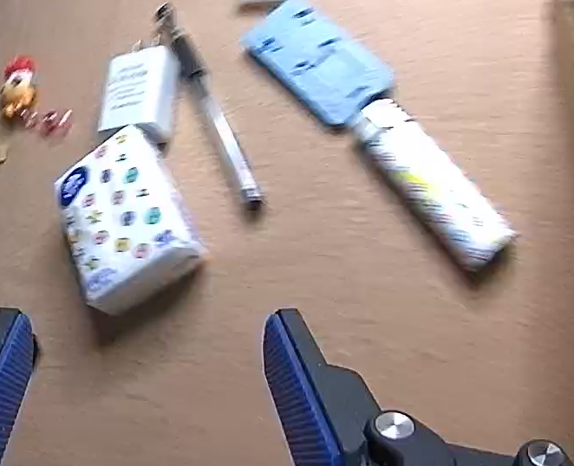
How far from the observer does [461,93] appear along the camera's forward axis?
22.4 cm

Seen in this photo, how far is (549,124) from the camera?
8.10 inches

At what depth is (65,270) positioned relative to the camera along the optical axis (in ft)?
0.857

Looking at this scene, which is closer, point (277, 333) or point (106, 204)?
point (277, 333)

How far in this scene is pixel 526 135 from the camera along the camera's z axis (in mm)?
208

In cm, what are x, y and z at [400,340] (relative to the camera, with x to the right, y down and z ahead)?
(4.5, 4.1, 20.1)

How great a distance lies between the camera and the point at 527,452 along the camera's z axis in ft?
0.256

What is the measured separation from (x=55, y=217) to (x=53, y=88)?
98 millimetres

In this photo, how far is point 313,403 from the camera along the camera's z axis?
0.090 m

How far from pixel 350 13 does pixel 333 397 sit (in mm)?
217

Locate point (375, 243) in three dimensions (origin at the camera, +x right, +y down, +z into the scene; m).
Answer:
(0.036, 0.005, 0.216)

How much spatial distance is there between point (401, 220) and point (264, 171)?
68mm

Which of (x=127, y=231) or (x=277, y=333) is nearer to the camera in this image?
(x=277, y=333)

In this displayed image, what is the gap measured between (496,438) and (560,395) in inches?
1.11

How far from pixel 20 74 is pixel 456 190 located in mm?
275

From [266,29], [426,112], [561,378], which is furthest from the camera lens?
[266,29]

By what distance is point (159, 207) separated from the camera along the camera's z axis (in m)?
0.221

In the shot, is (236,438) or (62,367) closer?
(236,438)

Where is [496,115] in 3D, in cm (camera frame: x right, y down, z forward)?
(9.3, -4.7, 21.6)

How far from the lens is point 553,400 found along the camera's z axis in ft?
0.570

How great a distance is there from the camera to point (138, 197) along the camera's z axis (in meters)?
0.226

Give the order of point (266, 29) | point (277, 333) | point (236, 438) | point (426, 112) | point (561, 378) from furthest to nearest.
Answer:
1. point (266, 29)
2. point (426, 112)
3. point (236, 438)
4. point (561, 378)
5. point (277, 333)

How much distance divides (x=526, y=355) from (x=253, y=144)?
154 millimetres
